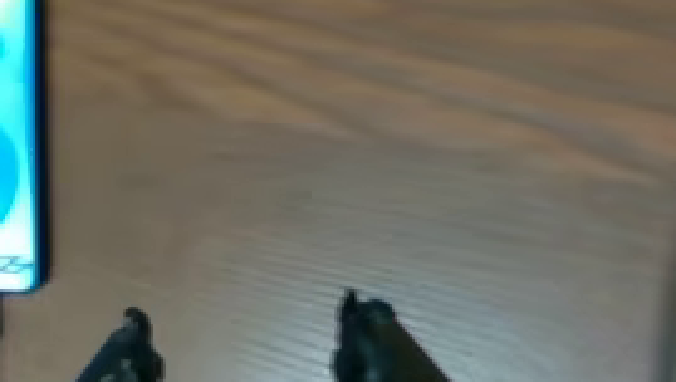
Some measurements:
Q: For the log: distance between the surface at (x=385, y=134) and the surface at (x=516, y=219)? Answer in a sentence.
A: I get 56mm.
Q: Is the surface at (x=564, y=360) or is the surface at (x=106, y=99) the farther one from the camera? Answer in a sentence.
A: The surface at (x=106, y=99) is more distant.
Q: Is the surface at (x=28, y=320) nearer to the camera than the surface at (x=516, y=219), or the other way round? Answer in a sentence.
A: The surface at (x=516, y=219) is closer to the camera.
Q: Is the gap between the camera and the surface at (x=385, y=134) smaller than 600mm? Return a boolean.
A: true
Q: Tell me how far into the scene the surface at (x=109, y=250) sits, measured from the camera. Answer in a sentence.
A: I'd estimate 362mm.
